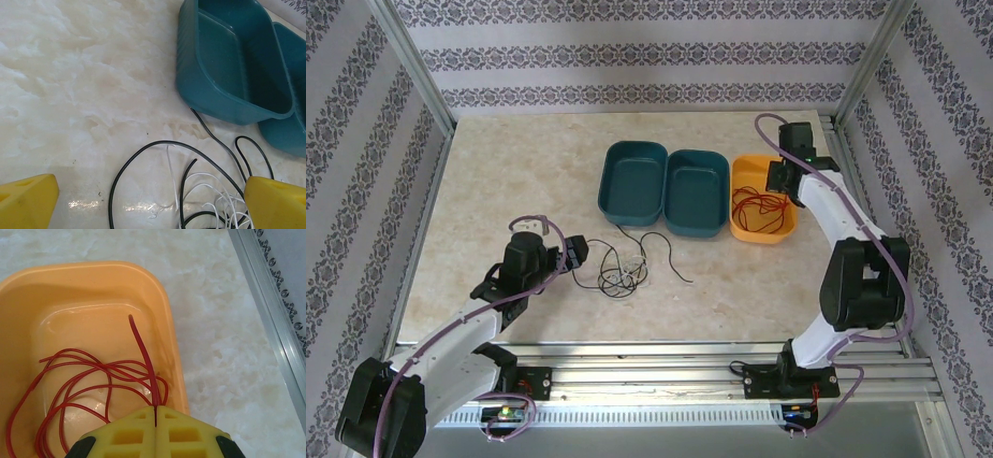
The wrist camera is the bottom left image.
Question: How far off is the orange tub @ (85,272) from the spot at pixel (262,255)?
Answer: ~31.3 cm

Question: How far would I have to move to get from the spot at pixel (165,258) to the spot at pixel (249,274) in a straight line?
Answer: ~13.7 cm

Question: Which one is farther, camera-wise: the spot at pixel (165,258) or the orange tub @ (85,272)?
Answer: the spot at pixel (165,258)

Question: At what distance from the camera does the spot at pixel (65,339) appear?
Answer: ~22.1 cm

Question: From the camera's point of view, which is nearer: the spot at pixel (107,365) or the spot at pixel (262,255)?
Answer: the spot at pixel (107,365)

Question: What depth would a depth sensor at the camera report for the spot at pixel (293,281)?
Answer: ~29.7 cm

